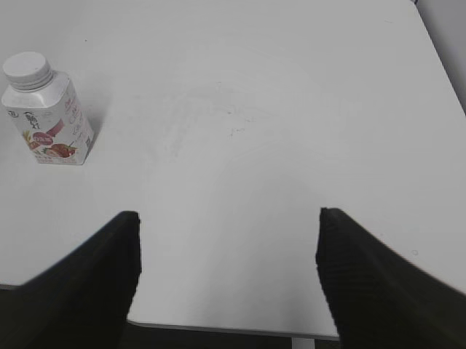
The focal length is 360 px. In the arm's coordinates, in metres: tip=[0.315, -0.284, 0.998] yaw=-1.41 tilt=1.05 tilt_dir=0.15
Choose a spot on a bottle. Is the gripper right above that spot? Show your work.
Bottle: pixel (49, 124)
Going straight down, the gripper lands at: (221, 348)
Error right in the picture ≈ -0.175 m
Error up in the picture ≈ 0.195 m
Picture right, in the arm's axes = (cos(yaw), sin(yaw)) = (cos(-1.41), sin(-1.41)) = (0.160, -0.987)
Picture up, in the arm's axes = (-sin(yaw), cos(yaw)) = (0.987, 0.160)
Move = error right × picture right + error up × picture up = -0.175 × (0.160, -0.987) + 0.195 × (0.987, 0.160) = (0.164, 0.204) m
Goal = tip + move = (0.315, -0.284) + (0.164, 0.204) = (0.479, -0.080) m
Distance to move = √(0.164² + 0.204²) = 0.262 m
Lined up (within 0.02 m)? 0.262 ≥ 0.02, so no
